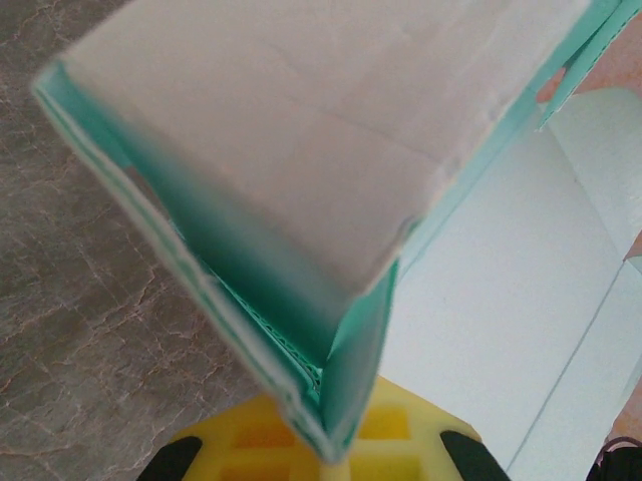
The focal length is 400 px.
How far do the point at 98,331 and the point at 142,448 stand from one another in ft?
0.20

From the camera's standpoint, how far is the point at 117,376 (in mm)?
183

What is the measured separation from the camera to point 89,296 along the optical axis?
17.9 cm

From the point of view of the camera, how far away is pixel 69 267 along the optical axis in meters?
0.17

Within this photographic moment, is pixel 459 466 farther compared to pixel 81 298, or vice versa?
pixel 81 298

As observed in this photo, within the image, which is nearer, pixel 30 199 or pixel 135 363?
pixel 30 199

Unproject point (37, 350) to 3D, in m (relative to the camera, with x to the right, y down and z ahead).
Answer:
(-0.117, 0.046, 0.164)

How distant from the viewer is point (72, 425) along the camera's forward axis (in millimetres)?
169

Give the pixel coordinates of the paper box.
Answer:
(301,150)

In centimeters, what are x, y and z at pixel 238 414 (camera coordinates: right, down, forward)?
(-1.4, 3.1, 7.1)

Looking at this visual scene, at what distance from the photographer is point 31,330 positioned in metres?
0.16

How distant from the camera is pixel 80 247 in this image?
7.03 inches

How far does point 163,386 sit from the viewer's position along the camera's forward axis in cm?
19.6

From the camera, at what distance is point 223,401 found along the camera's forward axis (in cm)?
21.7

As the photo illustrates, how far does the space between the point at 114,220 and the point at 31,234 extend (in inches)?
1.34

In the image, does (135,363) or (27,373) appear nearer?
(27,373)

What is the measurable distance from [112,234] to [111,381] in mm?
68

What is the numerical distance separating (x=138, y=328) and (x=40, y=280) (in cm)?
4.7
